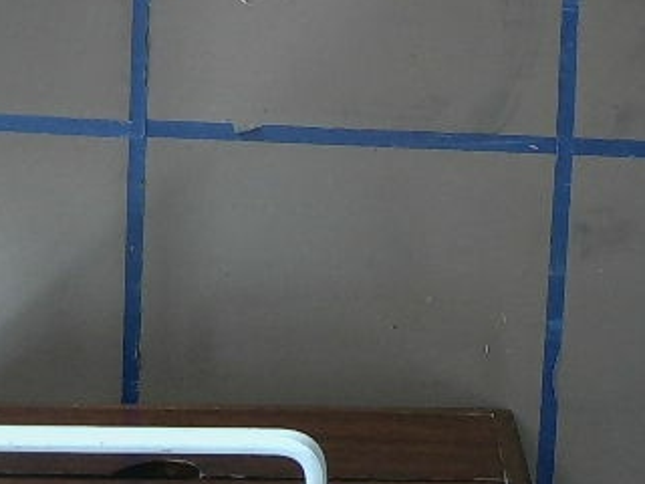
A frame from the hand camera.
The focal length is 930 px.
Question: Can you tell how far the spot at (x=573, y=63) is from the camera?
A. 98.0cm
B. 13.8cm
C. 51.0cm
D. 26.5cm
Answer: C

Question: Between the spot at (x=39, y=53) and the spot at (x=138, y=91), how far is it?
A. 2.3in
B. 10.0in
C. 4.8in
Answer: A

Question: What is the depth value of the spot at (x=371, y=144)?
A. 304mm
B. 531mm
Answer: B

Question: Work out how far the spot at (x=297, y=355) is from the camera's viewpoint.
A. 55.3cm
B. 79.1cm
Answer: A

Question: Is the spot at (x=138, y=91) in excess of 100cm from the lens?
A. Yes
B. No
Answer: B

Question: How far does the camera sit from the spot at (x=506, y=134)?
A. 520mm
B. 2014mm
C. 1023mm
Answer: A

